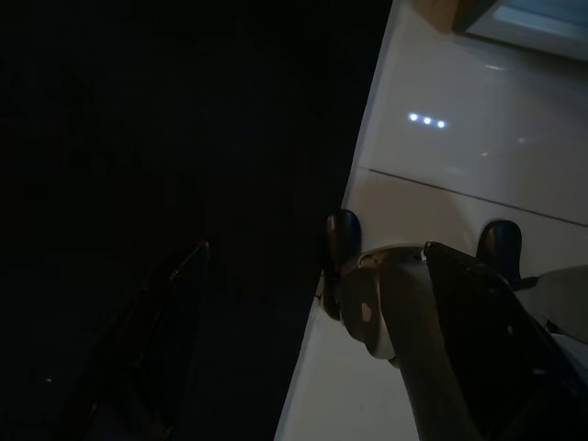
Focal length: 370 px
**quick check: pixel (470, 288) or pixel (493, 25) closer to cam?**
pixel (470, 288)

**how far away is pixel (482, 34) from the camera in this shot
Answer in millimetres. Roughly is fine. Digits only.**
583

**what is distance of pixel (459, 278) to the camera
Answer in millimetres. Roughly is fine. Digits only.**
89

**Taking depth into account, what's the distance between pixel (482, 34) and pixel (187, 275) in millimetres? Roughly is fine. Digits only.**
671

**Tell me how far into the scene pixel (187, 275) sits, measured from the camera. Answer in millimetres. Roughly is fine. Digits only.**
87

**Seen from the camera, which is farther off, pixel (422, 68) or pixel (520, 15)?**
pixel (422, 68)

**Now find how far pixel (520, 15) is from pixel (470, 288). Answer in millimetres. Roughly is fine. Digits only.**
598

**Estimate the true distance between pixel (422, 68) and pixel (493, 25). Answer in millimetres. Roughly is fine. Digits only.**
114

